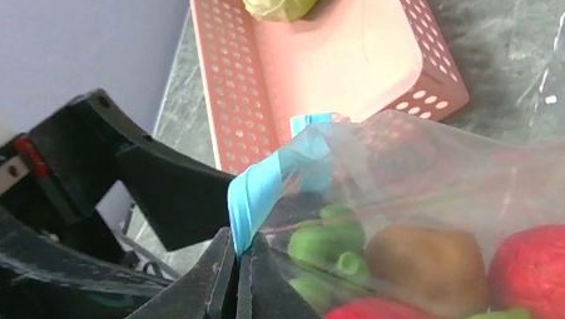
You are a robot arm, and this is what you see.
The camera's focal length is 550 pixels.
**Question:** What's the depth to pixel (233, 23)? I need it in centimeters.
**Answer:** I'd say 60.5 cm.

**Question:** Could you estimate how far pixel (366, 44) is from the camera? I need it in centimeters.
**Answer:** It's roughly 49.5 cm from the lens.

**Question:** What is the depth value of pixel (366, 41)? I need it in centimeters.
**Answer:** The depth is 49.5 cm.

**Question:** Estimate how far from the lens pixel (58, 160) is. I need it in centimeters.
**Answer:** Roughly 25.4 cm.

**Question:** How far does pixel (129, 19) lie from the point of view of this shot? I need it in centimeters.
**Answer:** Pixel (129, 19) sits about 76.2 cm away.

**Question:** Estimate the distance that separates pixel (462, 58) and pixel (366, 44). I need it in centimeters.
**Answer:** Approximately 9.8 cm.

